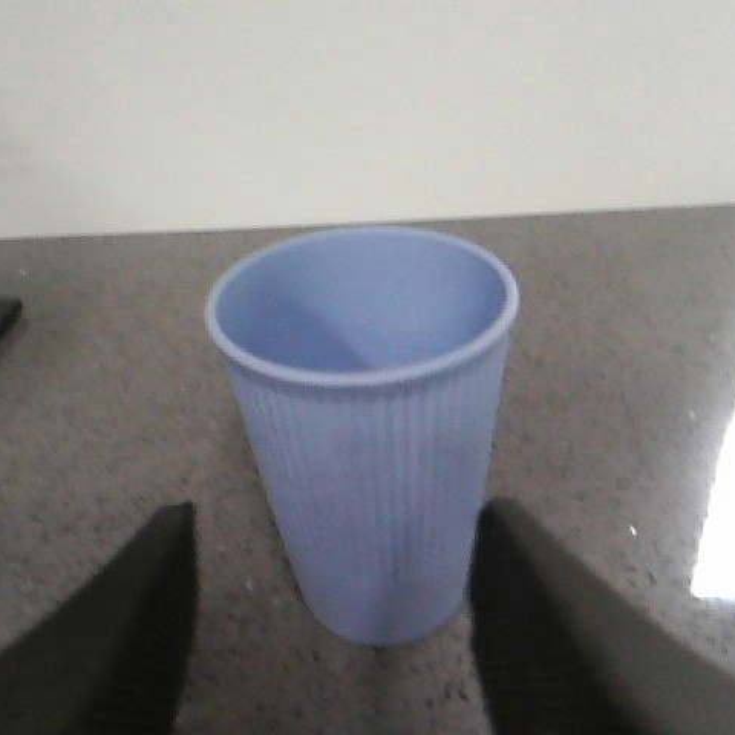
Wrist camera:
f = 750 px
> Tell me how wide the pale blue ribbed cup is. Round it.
3 inches
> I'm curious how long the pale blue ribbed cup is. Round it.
5 inches
